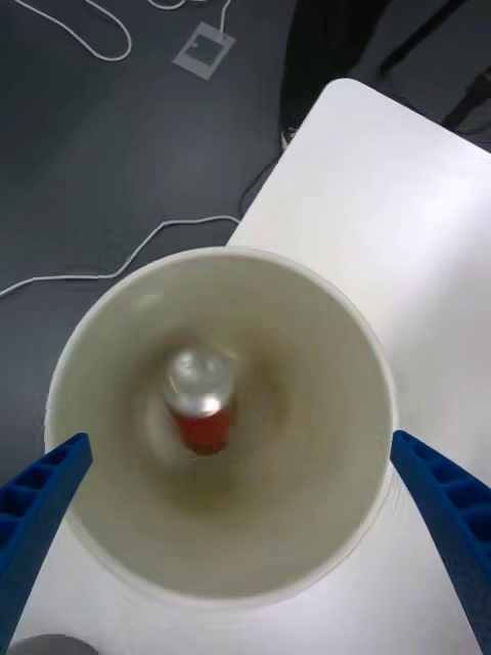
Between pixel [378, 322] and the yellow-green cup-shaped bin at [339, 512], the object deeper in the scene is pixel [378, 322].
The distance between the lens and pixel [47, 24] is 1.58 m.
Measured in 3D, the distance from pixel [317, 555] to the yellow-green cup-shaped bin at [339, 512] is 0.03 m.
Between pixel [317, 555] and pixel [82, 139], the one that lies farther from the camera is pixel [82, 139].
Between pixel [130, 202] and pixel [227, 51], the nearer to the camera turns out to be pixel [130, 202].
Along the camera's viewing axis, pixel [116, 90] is 1.52 m out.
